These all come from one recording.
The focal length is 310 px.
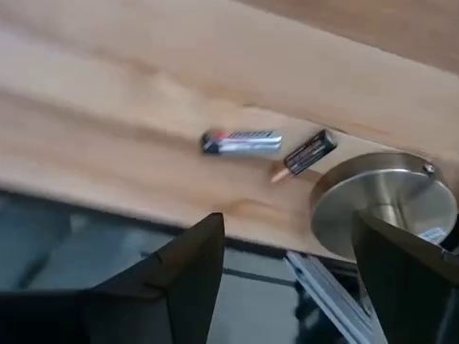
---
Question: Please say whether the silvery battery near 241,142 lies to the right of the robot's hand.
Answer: nope

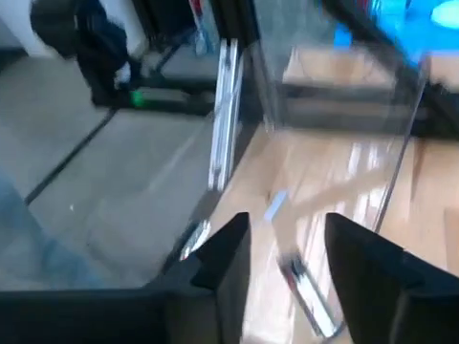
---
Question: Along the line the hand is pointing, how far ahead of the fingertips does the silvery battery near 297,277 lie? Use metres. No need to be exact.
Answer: 0.11

